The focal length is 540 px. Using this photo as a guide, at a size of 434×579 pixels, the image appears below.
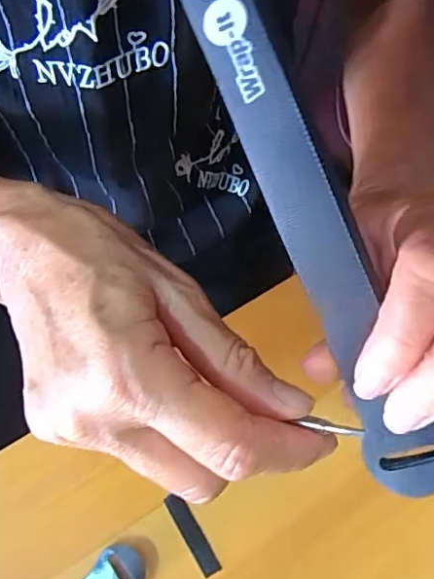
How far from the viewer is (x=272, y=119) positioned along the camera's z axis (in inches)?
6.34

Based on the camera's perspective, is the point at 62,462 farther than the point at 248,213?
No

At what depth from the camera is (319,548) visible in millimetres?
314

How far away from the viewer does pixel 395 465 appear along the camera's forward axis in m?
0.180

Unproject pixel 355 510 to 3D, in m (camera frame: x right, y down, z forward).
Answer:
(0.079, 0.127, 0.320)

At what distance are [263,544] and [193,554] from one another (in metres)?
0.040

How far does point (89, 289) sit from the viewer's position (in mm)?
174

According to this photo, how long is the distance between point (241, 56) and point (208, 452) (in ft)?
0.386

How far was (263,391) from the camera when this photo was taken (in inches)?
7.24

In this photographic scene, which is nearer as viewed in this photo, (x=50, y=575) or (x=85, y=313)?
(x=85, y=313)

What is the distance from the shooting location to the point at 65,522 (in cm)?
30.6

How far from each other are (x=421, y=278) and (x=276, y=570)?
21.9 centimetres

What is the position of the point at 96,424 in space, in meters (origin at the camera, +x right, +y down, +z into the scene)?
(-0.037, 0.041, 0.166)

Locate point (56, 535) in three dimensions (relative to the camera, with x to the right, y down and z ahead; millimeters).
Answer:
(-89, 137, 303)

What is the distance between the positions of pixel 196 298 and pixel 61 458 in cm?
18.3

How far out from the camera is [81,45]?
0.742 feet

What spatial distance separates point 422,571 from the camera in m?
0.312

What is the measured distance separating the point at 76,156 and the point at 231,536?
9.00 inches

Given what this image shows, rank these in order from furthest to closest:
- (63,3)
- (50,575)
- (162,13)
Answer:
(50,575) → (162,13) → (63,3)

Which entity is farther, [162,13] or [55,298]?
[162,13]

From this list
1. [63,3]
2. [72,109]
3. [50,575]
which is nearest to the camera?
[63,3]

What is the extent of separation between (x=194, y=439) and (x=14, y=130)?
0.715ft

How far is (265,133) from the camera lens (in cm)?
16.3
